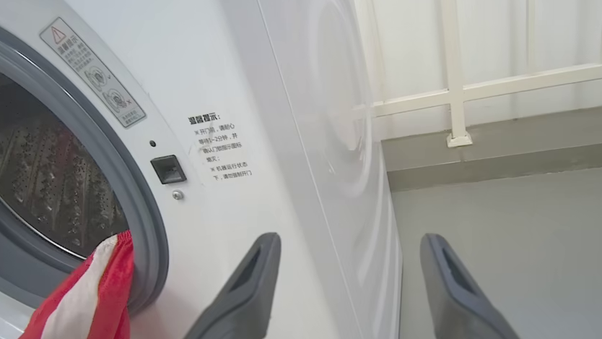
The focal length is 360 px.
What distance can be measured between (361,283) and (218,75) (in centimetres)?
29.2

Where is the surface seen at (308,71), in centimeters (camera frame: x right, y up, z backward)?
(0.8, 8.5, -31.3)

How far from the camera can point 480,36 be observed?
918 millimetres

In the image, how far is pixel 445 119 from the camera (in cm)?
105.2

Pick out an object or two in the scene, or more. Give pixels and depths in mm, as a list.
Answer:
- white railing (455, 71): 941 mm

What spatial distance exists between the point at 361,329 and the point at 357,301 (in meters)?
0.034

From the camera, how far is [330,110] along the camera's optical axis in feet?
1.181

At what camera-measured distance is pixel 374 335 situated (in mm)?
433

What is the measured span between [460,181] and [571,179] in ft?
0.920

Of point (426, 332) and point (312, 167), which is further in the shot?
point (426, 332)

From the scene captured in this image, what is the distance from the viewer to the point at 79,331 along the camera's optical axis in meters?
0.320

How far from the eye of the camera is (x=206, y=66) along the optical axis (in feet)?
0.718

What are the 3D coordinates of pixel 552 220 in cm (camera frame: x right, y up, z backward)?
(58.6, -11.9, -75.8)

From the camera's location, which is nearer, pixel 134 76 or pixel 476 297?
pixel 476 297

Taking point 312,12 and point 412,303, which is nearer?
point 312,12

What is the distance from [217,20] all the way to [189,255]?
0.209 meters

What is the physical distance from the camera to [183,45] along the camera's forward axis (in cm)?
21.6

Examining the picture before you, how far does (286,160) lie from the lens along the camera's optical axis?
25.3cm
